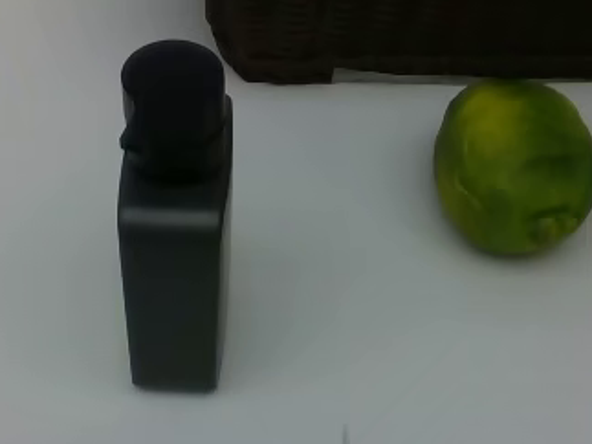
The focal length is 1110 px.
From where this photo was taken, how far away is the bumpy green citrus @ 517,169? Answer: around 0.454 m
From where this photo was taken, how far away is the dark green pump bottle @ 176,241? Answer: around 0.350 m
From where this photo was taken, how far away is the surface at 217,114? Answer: around 0.345 m
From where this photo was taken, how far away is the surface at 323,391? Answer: around 0.436 m
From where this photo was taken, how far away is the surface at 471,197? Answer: around 0.464 m
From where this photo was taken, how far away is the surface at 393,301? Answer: around 0.468 m
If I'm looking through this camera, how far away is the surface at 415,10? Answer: around 0.506 m
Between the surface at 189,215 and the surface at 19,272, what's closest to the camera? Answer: the surface at 189,215
